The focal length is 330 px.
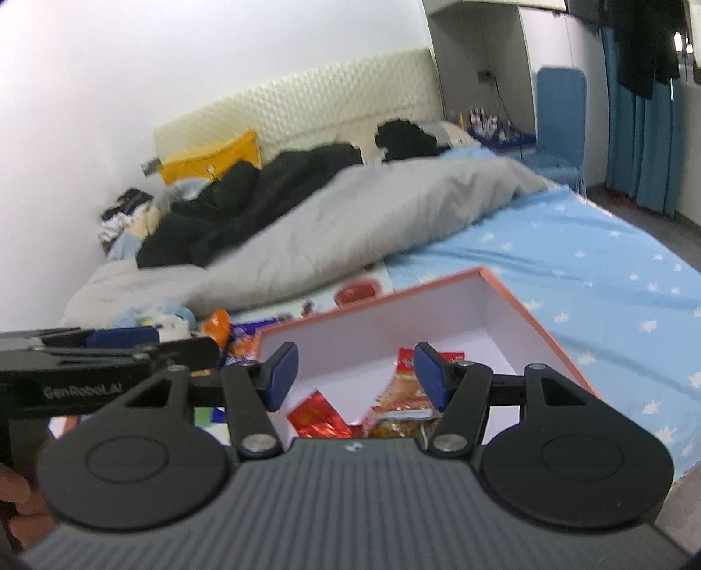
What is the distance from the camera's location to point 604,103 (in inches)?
58.11

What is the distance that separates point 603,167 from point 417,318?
2.259 m

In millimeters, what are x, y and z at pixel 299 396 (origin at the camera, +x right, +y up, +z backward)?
(-84, -189, -460)

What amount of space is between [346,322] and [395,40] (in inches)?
75.26

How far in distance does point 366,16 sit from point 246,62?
30.56 inches

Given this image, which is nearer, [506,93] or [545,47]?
[545,47]

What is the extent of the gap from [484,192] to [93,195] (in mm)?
2128

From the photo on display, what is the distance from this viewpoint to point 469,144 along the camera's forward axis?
1.406m

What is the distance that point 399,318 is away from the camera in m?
0.456

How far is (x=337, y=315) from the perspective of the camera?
440 millimetres

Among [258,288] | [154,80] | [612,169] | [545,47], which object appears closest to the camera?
[258,288]

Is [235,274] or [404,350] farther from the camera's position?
[235,274]

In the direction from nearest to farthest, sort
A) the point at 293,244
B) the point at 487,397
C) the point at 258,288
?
the point at 487,397 → the point at 258,288 → the point at 293,244

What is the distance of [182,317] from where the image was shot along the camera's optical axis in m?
0.607

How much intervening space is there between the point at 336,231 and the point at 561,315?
1.585 ft

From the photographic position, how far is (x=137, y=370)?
0.355 ft

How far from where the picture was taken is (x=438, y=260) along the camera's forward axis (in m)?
0.672

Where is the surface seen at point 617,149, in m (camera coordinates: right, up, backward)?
(1.804, 0.838, -1.587)

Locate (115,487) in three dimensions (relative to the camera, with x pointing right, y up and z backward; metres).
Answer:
(-0.041, -0.037, -0.034)

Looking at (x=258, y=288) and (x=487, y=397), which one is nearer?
(x=487, y=397)

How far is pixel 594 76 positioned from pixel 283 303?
2236mm

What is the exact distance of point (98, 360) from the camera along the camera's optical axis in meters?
0.098

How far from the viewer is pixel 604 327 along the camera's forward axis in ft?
1.300
